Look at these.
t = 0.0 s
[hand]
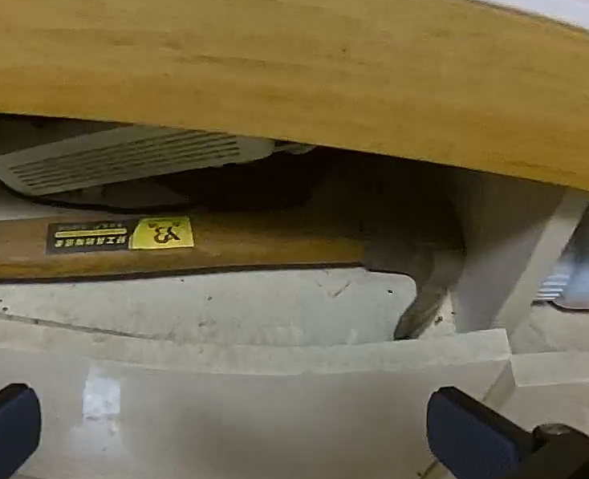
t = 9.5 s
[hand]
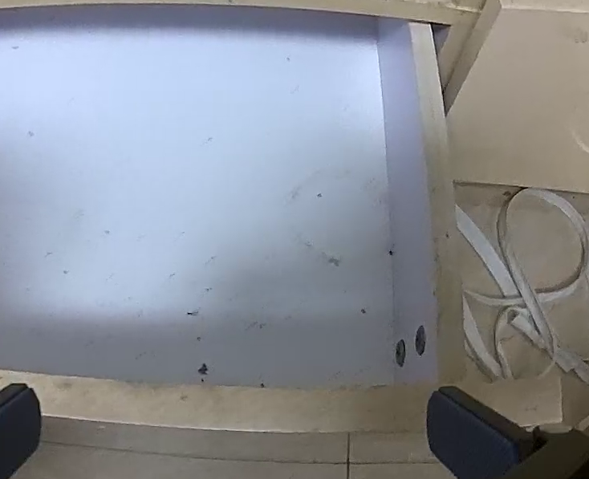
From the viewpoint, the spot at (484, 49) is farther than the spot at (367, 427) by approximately 0.066 m.
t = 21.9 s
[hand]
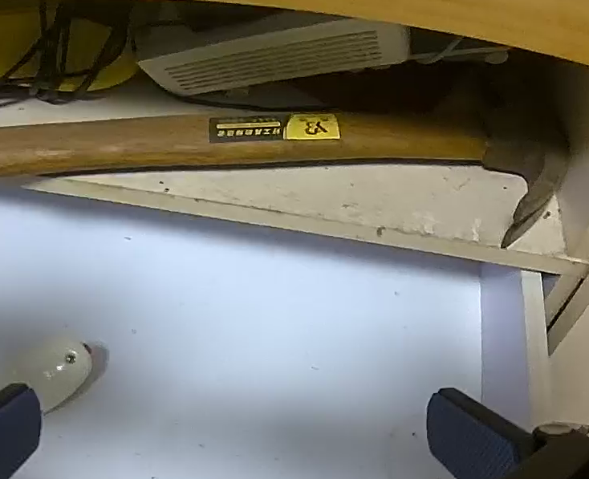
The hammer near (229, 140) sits 0.290 m from the camera.
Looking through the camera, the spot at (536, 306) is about 0.288 m away.
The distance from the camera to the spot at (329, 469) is 0.298 m.
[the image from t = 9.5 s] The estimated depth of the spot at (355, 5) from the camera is 0.275 m.
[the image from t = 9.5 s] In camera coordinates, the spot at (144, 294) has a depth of 0.298 m.
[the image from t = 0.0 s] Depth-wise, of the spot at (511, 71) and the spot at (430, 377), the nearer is the spot at (511, 71).
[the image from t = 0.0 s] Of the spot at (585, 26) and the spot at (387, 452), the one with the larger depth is the spot at (387, 452).
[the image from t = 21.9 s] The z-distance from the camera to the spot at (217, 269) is 0.373 m.
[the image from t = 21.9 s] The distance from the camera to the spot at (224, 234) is 0.391 m.
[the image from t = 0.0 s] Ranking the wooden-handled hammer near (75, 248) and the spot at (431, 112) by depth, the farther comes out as the wooden-handled hammer near (75, 248).
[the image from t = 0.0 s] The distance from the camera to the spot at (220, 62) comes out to 0.144 m.
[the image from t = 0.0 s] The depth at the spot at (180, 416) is 0.264 m.
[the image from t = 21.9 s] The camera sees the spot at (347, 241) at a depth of 0.393 m.
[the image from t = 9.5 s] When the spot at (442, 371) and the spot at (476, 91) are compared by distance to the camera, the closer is the spot at (442, 371).
